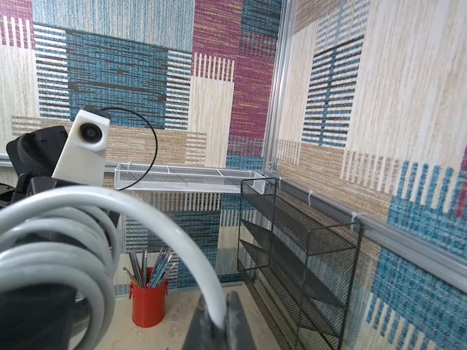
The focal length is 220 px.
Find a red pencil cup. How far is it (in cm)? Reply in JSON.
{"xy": [149, 299], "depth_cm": 60.3}
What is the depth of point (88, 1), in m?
0.569
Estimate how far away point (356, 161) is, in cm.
47.3
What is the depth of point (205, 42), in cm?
66.6
